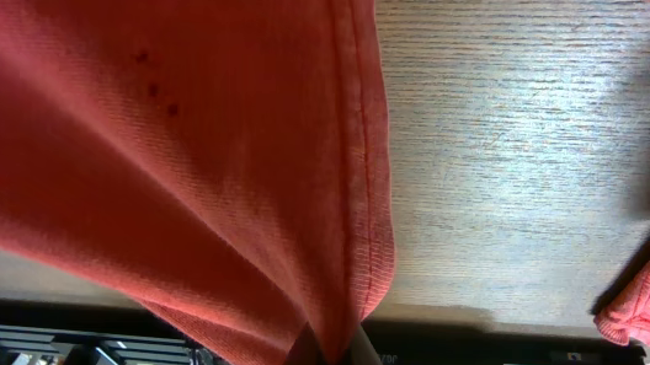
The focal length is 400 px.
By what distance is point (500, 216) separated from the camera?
8.06 inches

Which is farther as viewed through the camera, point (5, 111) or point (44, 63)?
point (5, 111)

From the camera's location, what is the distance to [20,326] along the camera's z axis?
34.0 centimetres

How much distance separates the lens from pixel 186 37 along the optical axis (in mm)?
149

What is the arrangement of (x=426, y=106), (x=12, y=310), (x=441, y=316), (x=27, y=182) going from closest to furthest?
(x=426, y=106) < (x=27, y=182) < (x=441, y=316) < (x=12, y=310)

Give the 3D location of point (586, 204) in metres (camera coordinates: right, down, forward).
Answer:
(0.128, 0.011, 0.191)

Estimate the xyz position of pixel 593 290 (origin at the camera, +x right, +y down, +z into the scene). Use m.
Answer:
(0.165, 0.066, 0.238)

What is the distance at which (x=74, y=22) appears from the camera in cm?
15.2

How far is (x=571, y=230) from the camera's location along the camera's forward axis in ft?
0.67

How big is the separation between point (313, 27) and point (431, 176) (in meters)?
0.09

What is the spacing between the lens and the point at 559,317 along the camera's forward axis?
0.26 meters

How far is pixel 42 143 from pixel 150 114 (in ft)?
0.22

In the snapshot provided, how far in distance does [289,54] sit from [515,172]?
11.6 cm

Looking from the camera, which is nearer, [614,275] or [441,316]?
[614,275]

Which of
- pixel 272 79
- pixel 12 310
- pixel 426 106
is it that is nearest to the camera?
pixel 272 79

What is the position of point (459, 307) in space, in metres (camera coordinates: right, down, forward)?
(0.093, 0.086, 0.270)

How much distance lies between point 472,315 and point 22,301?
0.37 meters

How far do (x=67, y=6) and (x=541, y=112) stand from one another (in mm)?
187

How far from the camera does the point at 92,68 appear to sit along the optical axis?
0.512ft

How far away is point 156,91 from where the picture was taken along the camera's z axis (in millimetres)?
156

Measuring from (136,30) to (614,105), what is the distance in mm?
186

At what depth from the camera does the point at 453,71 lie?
15.5 cm
